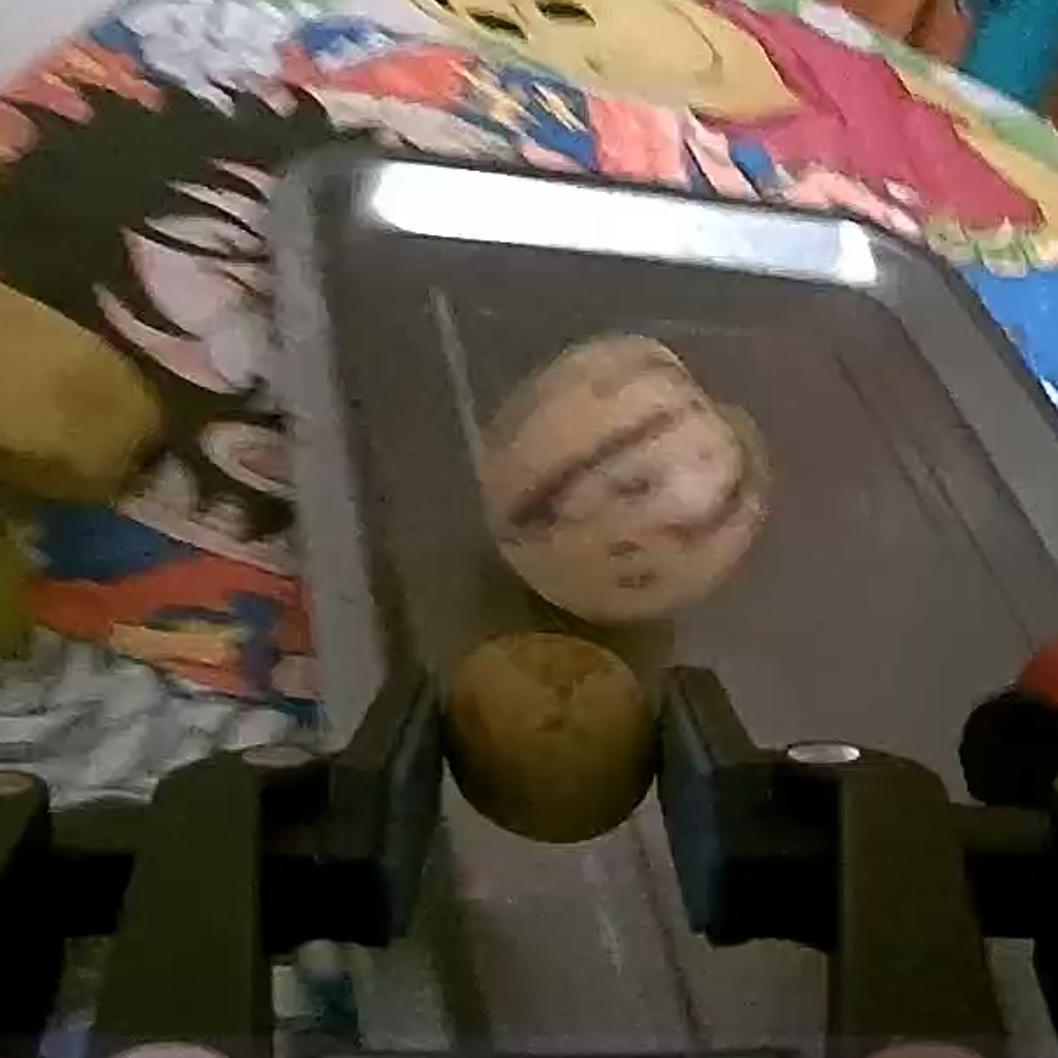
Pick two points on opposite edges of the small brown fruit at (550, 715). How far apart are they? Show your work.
Real size ≈ 2.3 cm
Opposite edges: (550, 633), (550, 842)
Size in pixels = 842 - 633 = 209 px
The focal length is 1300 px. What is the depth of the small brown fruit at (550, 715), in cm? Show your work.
Depth = focal length × real size / size in pixels = 1300 × 2.3 / 209 = 14.3 cm
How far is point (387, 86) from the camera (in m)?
0.393
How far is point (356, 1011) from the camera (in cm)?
16.0
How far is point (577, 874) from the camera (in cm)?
20.0
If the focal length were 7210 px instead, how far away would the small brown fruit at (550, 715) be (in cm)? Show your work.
Depth = focal length × real size / size in pixels = 7210 × 2.3 / 209 = 79.3 cm
